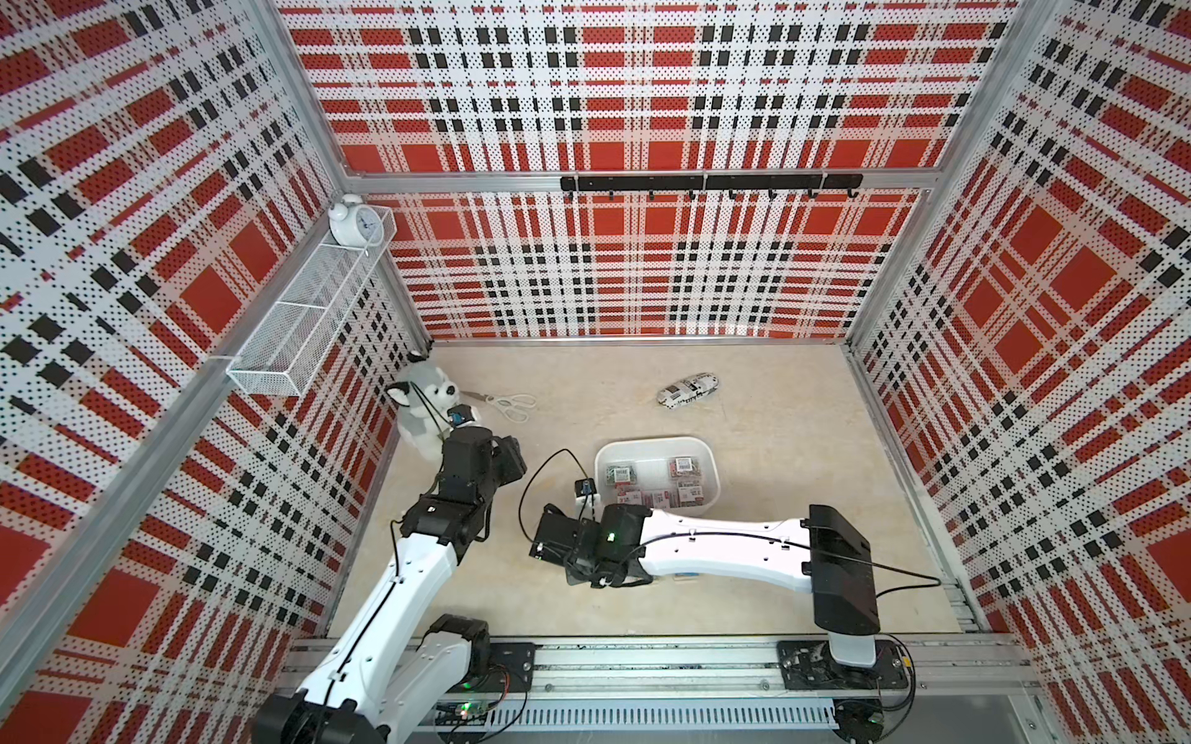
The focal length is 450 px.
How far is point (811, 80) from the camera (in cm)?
79.6
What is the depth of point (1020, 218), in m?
0.759
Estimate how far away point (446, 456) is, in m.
0.596
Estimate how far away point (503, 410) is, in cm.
108.8
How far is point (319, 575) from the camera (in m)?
0.848
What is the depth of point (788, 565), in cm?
45.5
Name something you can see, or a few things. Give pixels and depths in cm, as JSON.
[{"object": "white wire mesh shelf", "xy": [284, 356], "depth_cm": 69.4}, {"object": "white alarm clock", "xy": [350, 222], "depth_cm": 81.0}, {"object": "aluminium base rail", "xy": [601, 664], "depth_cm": 76.0}]
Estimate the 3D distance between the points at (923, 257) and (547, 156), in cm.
84.1
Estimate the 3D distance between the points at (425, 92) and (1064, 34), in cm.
102.2
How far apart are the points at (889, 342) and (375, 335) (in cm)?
124.3
